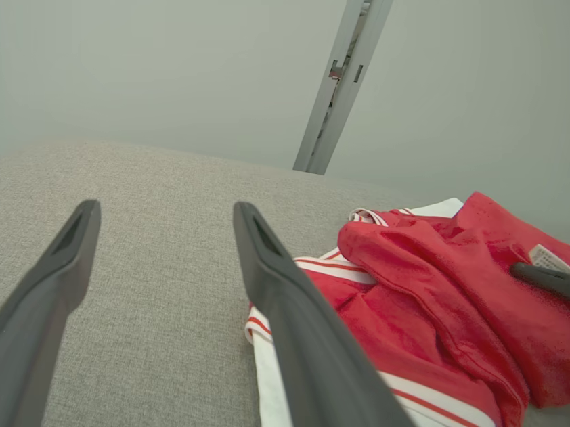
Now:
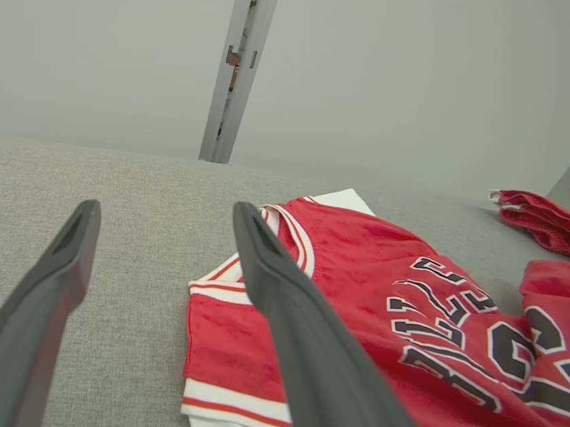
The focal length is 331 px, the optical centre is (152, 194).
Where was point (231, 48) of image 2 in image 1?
[335, 62]
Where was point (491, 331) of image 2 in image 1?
out of view
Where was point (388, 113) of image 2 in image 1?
[510, 131]
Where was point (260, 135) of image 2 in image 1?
[360, 150]
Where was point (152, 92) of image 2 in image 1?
[251, 104]
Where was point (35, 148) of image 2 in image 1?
[155, 153]
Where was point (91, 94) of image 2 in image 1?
[192, 106]
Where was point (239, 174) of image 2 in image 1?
[347, 187]
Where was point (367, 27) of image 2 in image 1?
[488, 40]
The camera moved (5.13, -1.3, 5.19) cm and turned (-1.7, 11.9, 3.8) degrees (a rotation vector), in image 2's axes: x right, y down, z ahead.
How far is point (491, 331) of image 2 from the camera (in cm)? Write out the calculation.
Match in image 1: out of view, so can't triangulate
Depth ≈ 23.2 cm
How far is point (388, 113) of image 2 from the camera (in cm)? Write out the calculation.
Match in image 1: (510, 131)
Lens distortion: too large to triangulate
Depth ≈ 75.6 cm
